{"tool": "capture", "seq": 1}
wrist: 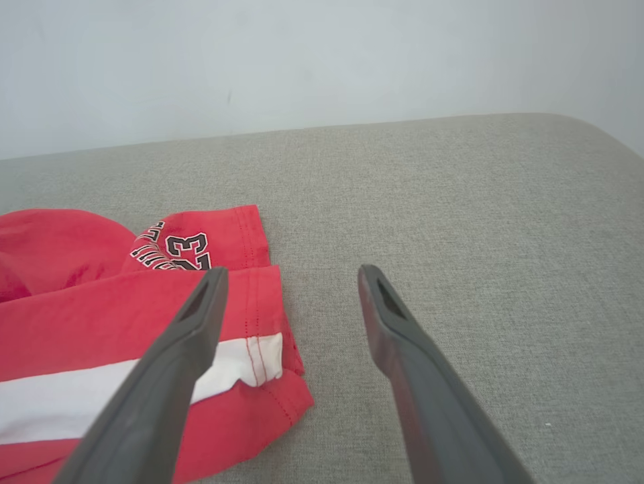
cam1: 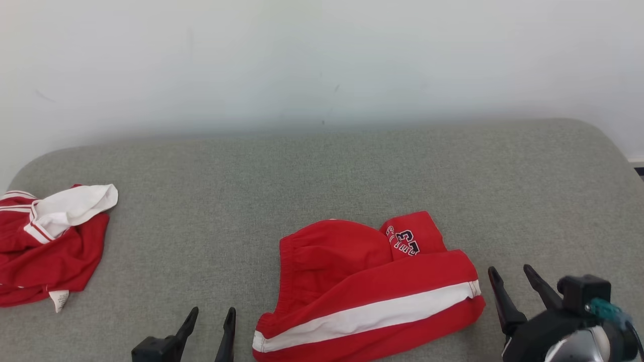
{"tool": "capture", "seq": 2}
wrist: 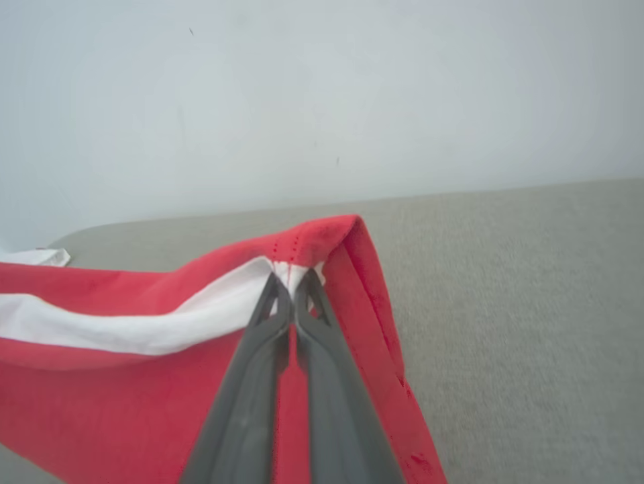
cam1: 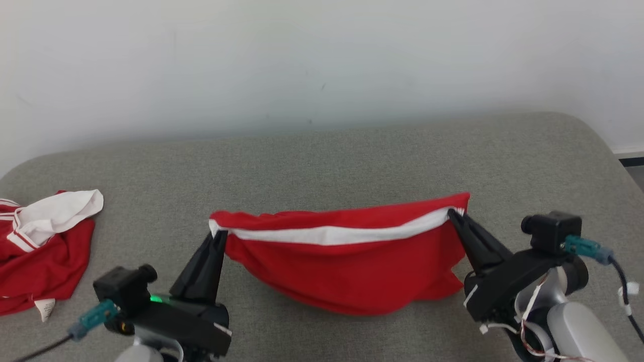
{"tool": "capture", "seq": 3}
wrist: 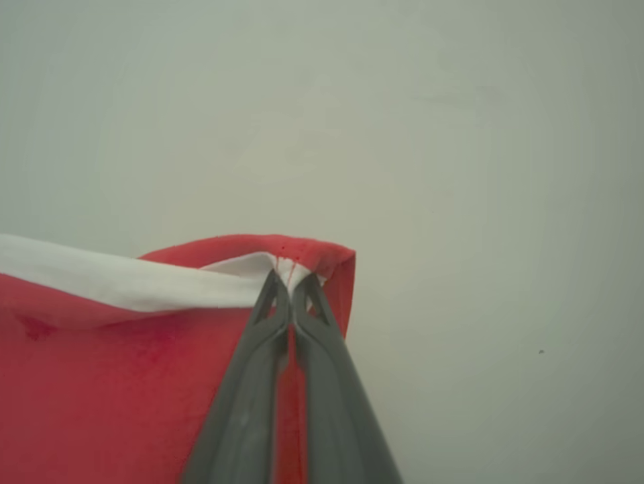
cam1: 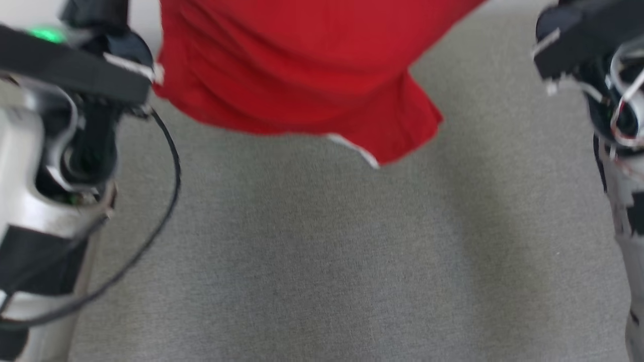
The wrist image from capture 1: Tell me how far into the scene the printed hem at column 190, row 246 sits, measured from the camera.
23.7 centimeters
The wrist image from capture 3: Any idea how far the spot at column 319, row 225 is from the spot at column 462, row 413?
36.2 centimeters
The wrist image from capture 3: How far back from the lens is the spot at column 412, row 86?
33.2 centimeters
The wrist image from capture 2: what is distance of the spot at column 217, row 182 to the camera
68.1 centimeters
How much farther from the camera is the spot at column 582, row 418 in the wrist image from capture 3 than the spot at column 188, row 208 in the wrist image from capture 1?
15.6 centimeters
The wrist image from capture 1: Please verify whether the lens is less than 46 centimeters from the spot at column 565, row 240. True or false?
True
